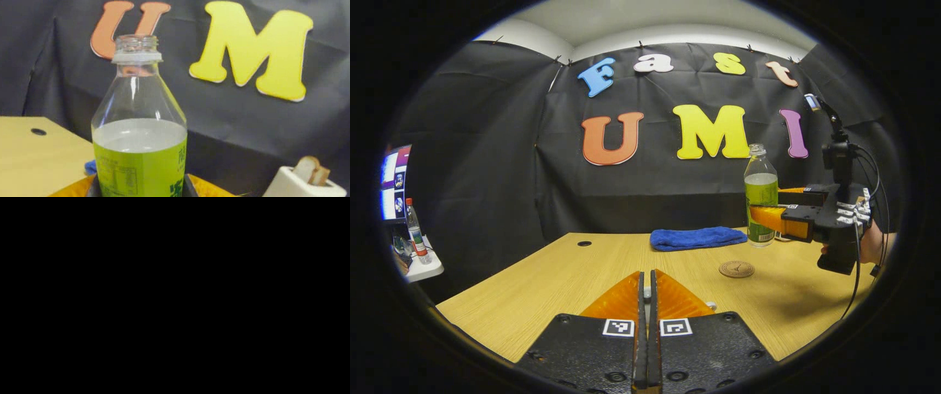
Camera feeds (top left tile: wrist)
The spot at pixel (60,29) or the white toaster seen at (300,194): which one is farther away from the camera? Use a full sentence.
Comparing the white toaster seen at (300,194) and the spot at pixel (60,29), the more distant object is the spot at pixel (60,29).
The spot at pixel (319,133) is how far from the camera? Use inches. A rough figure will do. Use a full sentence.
Seen from the camera, the spot at pixel (319,133) lies at a depth of 18 inches.
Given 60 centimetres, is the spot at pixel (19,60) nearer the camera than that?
no
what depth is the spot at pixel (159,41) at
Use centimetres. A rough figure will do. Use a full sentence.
Seen from the camera, the spot at pixel (159,41) lies at a depth of 69 centimetres.
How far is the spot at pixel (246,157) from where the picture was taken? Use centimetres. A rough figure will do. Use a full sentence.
Relative to the camera, the spot at pixel (246,157) sits at a depth of 52 centimetres.
